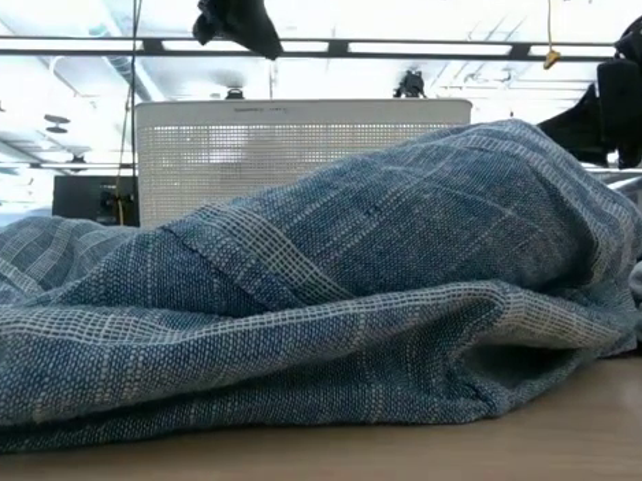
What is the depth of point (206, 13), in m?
0.566
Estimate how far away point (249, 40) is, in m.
0.545
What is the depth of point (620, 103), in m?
0.354
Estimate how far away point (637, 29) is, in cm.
39.1
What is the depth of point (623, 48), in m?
0.410
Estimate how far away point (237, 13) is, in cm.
49.5
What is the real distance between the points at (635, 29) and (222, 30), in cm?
41.4
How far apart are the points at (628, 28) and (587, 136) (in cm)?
10.1
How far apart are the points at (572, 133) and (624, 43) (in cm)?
9.0
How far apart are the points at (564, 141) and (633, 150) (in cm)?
10.5
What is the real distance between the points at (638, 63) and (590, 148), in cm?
8.6
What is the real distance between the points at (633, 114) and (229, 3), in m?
0.420
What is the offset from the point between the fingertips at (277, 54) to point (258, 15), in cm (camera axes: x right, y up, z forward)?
-2.1, 3.0, -3.4
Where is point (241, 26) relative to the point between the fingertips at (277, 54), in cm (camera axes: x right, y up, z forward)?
-4.0, 1.5, -4.0
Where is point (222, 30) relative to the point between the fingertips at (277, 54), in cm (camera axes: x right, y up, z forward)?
-6.5, 2.3, -1.3
